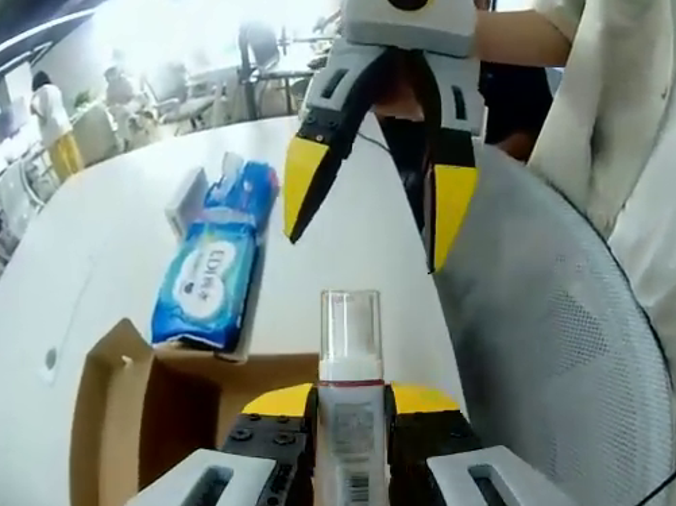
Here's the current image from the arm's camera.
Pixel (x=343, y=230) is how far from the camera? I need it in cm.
40.3 cm.
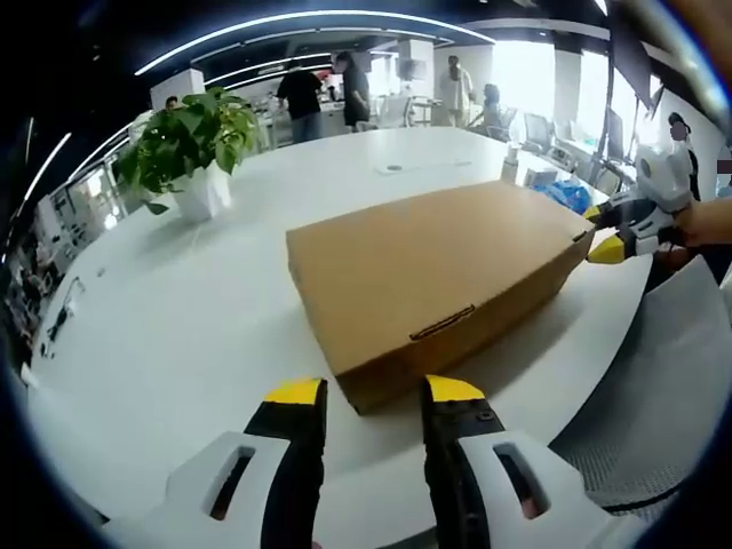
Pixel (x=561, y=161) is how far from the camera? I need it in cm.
207.9 cm.
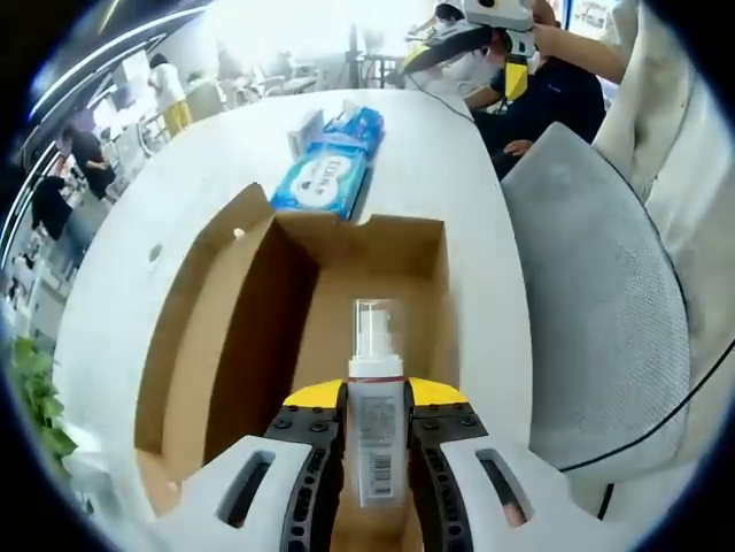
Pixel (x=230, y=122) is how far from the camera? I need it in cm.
59.1 cm.
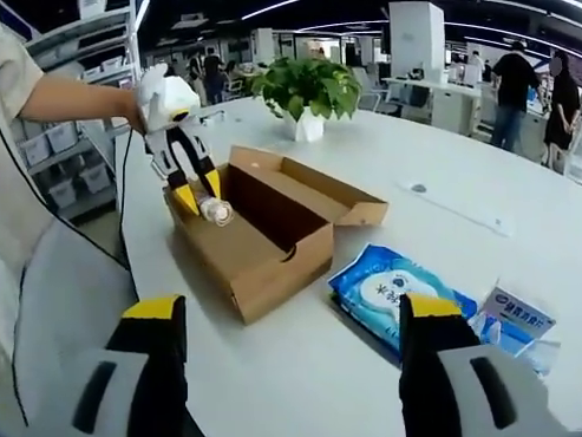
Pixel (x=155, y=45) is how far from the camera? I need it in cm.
455.7 cm.
